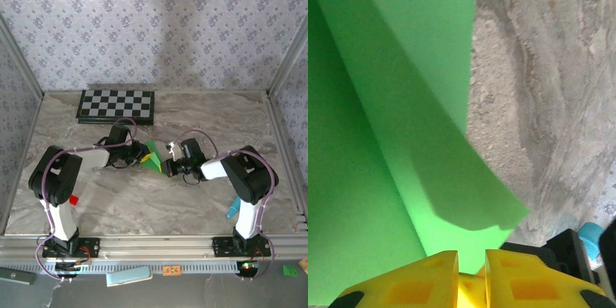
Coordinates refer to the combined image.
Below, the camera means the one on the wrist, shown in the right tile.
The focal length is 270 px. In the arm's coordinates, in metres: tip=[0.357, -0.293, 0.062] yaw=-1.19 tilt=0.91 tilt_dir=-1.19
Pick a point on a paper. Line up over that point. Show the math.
Paper: at (347, 171)
Going straight down, the gripper lands at: (393, 218)
Offset right in the picture ≈ -0.015 m
Offset up in the picture ≈ 0.030 m
Picture right, in the arm's axes = (cos(yaw), sin(yaw)) = (cos(-1.19), sin(-1.19)) = (0.372, -0.928)
Picture up, in the arm's axes = (-sin(yaw), cos(yaw)) = (0.928, 0.372)
Move = offset right × picture right + offset up × picture up = -0.015 × (0.372, -0.928) + 0.030 × (0.928, 0.372) = (0.022, 0.025) m
Target = tip + move = (0.357, -0.293) + (0.022, 0.025) = (0.379, -0.268) m
Distance to move = √(0.022² + 0.025²) = 0.033 m
Lined up before moving (within 0.02 m)? 0.033 ≥ 0.02, so no
